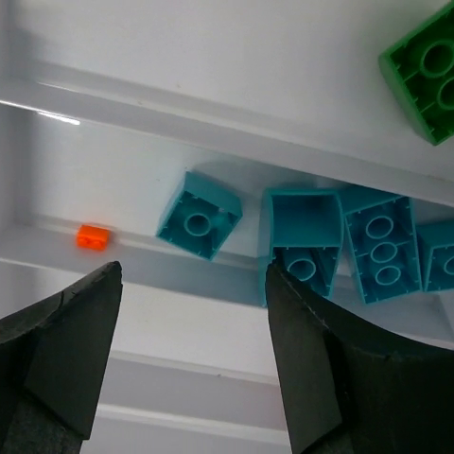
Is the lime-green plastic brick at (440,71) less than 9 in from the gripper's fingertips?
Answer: Yes.
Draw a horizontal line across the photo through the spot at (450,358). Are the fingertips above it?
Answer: Yes.
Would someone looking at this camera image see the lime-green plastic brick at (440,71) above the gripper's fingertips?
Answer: Yes.
